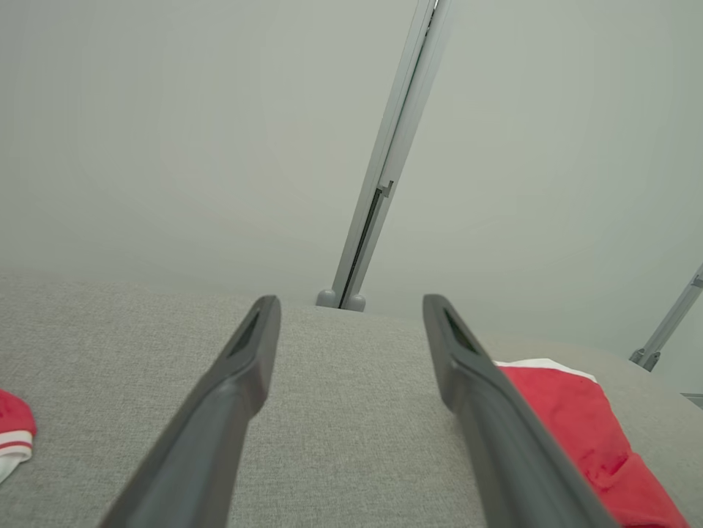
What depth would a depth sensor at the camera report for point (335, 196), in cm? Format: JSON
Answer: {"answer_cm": 71.8}
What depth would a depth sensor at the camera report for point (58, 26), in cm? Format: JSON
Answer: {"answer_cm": 52.2}
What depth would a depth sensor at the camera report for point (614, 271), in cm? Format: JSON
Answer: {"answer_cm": 94.5}
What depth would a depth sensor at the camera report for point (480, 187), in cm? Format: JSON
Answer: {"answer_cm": 77.5}
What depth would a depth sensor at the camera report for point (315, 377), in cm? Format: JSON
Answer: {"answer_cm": 31.4}
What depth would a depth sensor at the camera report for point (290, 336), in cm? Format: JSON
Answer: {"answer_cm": 36.9}
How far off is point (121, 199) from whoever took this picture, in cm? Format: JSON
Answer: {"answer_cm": 63.4}
